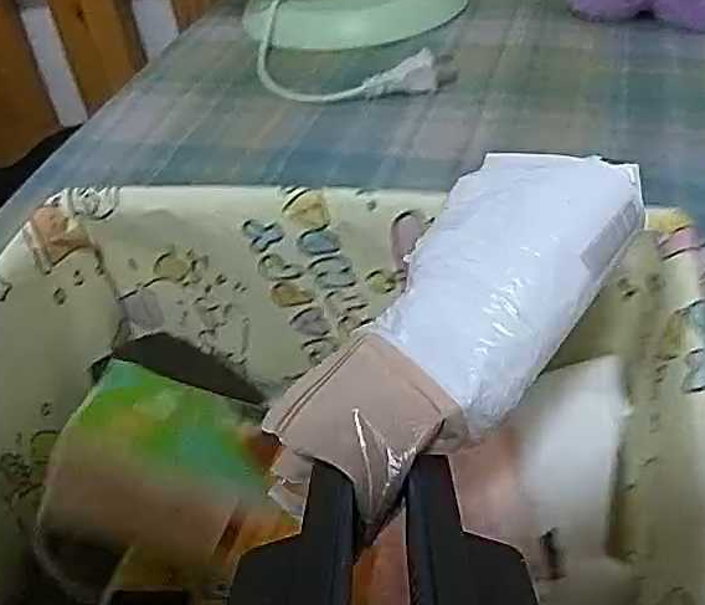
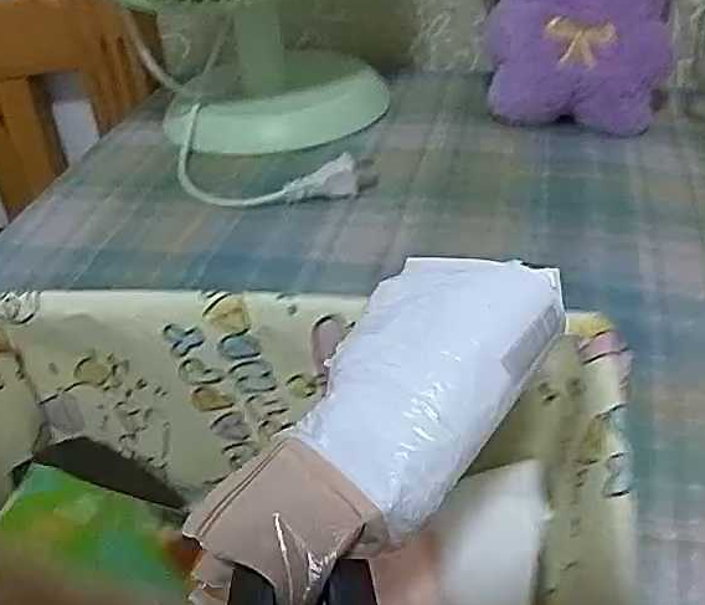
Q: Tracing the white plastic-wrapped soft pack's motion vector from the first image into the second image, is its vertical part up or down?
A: down
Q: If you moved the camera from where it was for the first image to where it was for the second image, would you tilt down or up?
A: up
